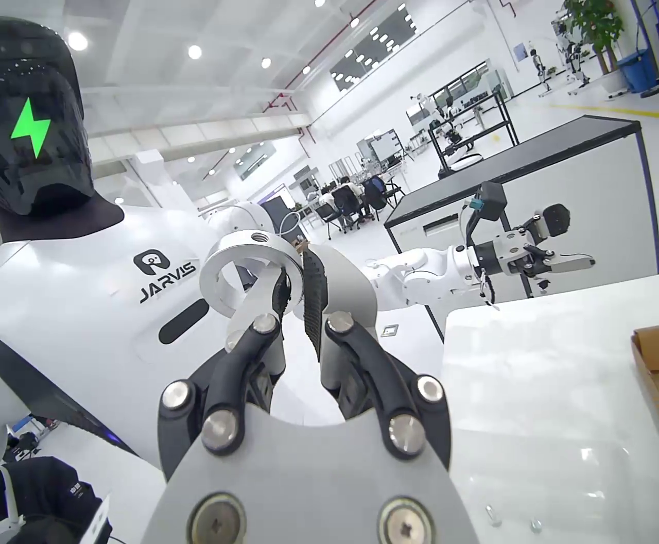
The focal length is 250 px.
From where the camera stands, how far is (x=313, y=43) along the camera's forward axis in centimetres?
560.9

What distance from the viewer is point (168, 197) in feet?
14.371

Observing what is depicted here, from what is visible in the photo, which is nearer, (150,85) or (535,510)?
(535,510)

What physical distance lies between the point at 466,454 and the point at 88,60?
524.0 cm

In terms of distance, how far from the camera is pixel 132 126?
14.795 ft

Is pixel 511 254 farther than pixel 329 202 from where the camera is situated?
No

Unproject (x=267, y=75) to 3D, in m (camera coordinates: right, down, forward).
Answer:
(-1.154, -4.469, 5.774)

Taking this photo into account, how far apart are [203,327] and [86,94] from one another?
17.171 feet

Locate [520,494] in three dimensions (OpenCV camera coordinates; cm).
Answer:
(26.9, 30.2, 28.5)

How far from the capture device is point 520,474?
304 mm

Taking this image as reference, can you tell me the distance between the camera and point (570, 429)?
310mm

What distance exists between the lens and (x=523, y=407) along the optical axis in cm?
37.4

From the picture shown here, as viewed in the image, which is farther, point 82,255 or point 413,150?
point 413,150

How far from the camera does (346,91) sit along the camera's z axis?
632.2cm

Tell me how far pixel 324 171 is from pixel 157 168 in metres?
3.993

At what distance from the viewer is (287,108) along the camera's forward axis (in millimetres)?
6979

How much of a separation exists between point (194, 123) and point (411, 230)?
6.046 meters

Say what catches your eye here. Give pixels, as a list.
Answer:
- metal ring (246, 243)
